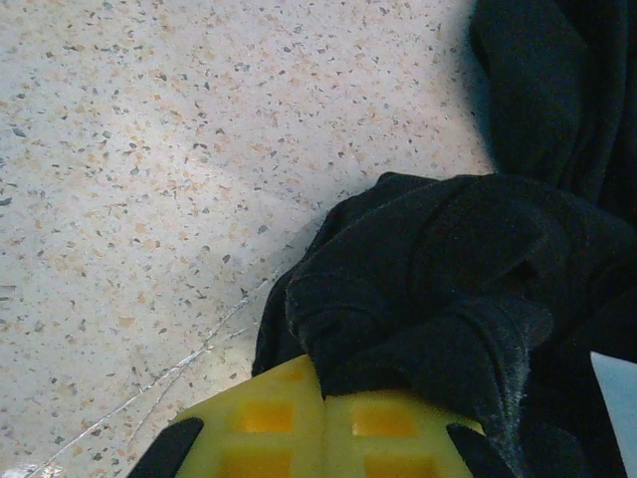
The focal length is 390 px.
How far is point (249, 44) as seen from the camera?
167 mm

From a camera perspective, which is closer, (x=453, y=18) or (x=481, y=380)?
(x=481, y=380)

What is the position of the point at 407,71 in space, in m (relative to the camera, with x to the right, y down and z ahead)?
(0.044, -0.082, 0.188)

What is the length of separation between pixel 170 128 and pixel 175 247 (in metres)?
0.05

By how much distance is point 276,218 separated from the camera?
0.16 metres

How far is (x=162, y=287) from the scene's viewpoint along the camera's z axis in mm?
147

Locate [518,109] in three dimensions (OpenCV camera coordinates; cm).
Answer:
(9.8, -6.3, 18.9)

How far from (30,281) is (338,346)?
0.391 ft

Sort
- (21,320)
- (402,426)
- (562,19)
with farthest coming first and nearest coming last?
1. (562,19)
2. (21,320)
3. (402,426)

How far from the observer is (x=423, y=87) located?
0.19m

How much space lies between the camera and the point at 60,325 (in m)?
0.14

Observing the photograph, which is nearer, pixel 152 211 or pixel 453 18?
pixel 152 211

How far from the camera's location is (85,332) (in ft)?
0.45

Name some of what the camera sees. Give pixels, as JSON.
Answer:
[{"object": "t-shirt", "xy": [448, 259]}]

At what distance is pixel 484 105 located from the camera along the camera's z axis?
0.655 feet

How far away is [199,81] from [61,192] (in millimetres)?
69

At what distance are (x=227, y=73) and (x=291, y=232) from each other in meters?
0.07

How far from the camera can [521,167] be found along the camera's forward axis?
19.5 cm
